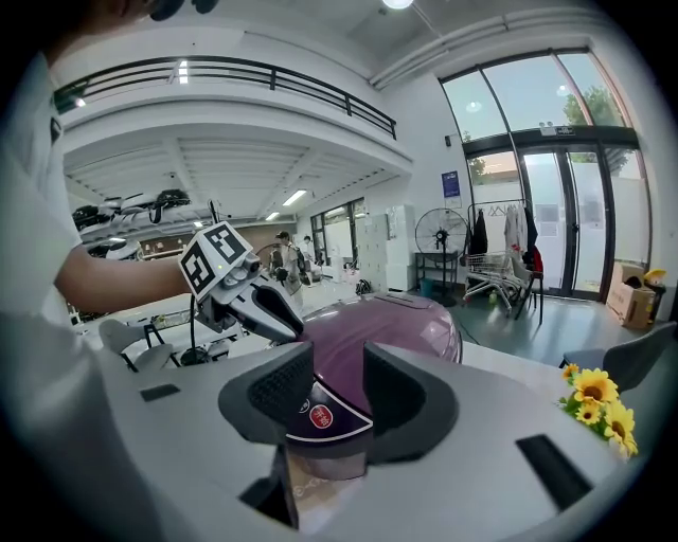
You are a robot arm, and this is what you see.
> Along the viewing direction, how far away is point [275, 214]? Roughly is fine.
Somewhere near 476 centimetres.
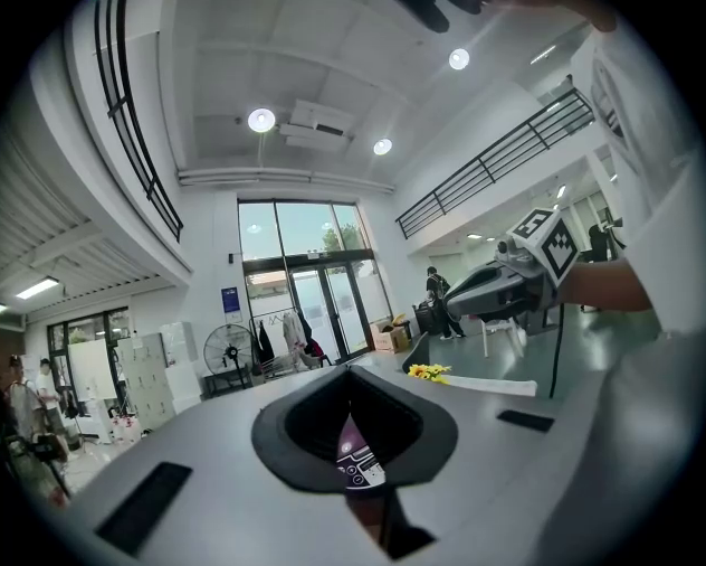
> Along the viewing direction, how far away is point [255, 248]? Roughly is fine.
Somewhere near 334 centimetres.
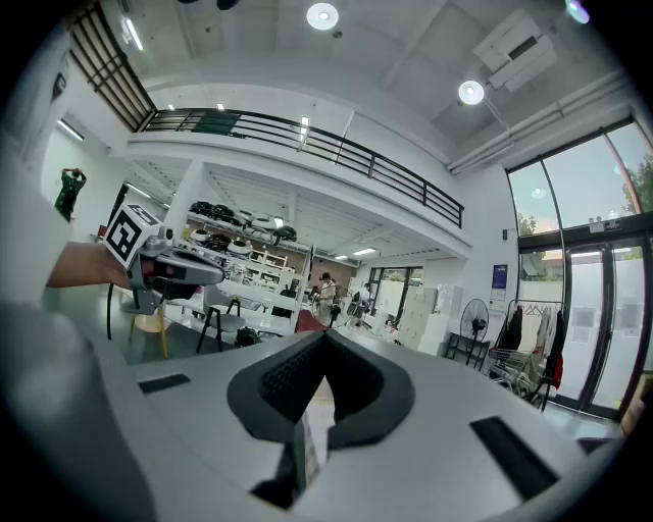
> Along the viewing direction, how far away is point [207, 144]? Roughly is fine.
Somewhere near 166 centimetres.
